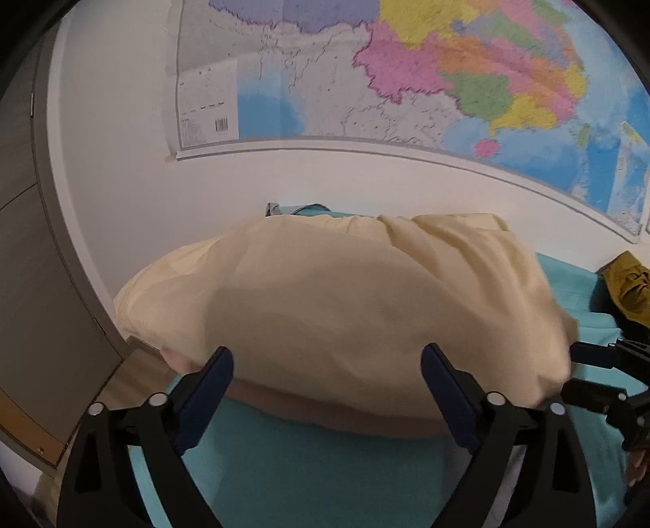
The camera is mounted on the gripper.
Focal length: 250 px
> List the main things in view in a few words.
Wall map, cream fabric bundle, teal sheet, black grippers, grey door, mustard cloth
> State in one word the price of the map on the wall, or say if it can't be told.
Unknown
> How far from the camera would you say the point located at (345, 312) is in centimeters? A rough figure will do. Answer in JSON.
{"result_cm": 15}
> Estimate how far from the lens the point at (425, 135) is. (Unit: centimeters) A rough figure will do. Answer in JSON.
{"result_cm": 27}
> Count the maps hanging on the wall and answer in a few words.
One map
> Depth-wise, how much farther is the point at (269, 117) than the point at (510, 125) in centimeters? A rough figure will do. Answer in JSON.
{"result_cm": 9}
